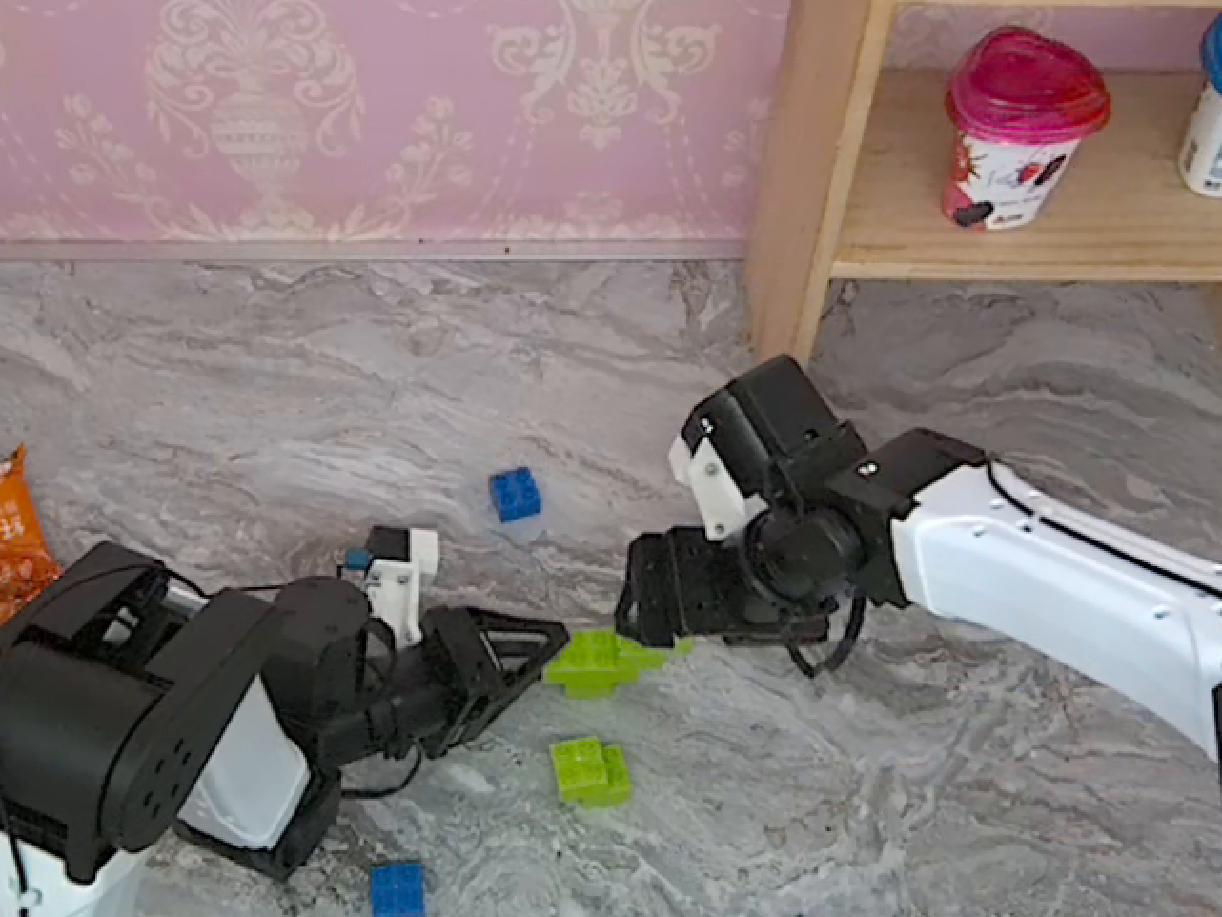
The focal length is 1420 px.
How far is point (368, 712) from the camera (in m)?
0.860
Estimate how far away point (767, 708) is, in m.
0.960
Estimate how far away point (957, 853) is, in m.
0.899
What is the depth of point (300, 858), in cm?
79.6
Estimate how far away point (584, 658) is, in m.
0.946
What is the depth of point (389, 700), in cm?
86.8
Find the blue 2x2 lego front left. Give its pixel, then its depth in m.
(403, 896), 0.862 m
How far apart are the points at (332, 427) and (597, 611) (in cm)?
26.1
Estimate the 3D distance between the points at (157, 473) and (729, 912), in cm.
52.7
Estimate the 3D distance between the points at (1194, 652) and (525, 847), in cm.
49.2
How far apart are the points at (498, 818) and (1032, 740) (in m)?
0.360
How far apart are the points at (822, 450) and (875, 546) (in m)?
0.085
